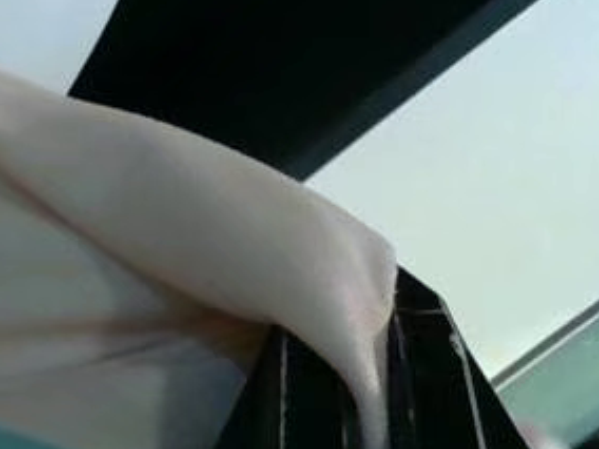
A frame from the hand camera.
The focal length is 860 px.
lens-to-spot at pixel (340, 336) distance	0.084 meters.
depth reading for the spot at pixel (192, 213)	0.098 meters.
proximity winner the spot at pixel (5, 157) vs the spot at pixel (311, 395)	The spot at pixel (311, 395).
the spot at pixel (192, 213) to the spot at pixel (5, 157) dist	0.031 meters.
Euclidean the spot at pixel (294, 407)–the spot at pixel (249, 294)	0.015 meters.
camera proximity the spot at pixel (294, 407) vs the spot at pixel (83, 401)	The spot at pixel (294, 407).
